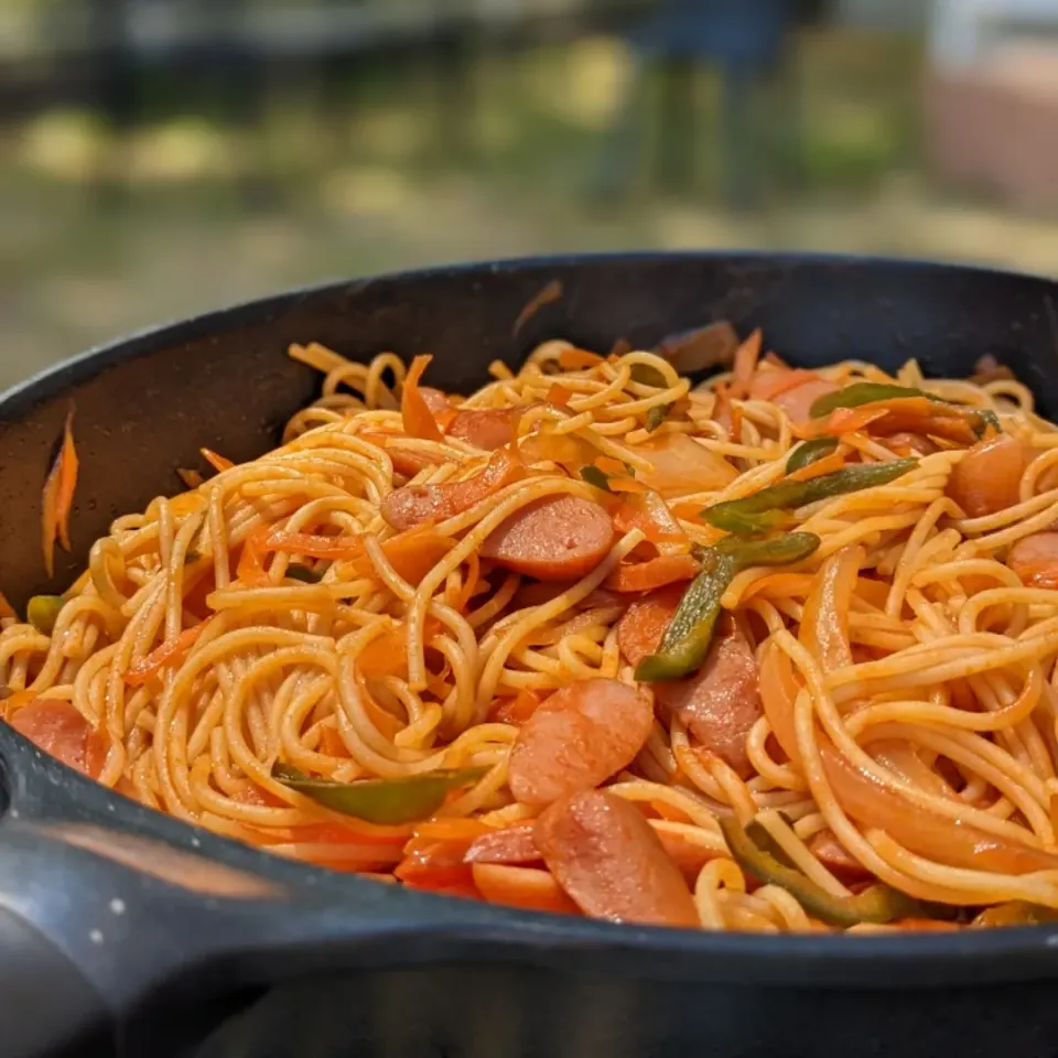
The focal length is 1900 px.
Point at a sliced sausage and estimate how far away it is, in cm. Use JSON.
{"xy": [710, 687], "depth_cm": 36.6}
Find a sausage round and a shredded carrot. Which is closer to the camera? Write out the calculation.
Sausage round: pixel (613, 862), depth ≈ 32.4 cm
Shredded carrot: pixel (58, 497), depth ≈ 42.4 cm
Compare the depths: 32.4 < 42.4
Answer: sausage round
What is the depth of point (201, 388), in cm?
45.8
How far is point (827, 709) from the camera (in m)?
0.352
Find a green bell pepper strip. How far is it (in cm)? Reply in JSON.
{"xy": [380, 792], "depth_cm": 34.1}
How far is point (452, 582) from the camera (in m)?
0.384
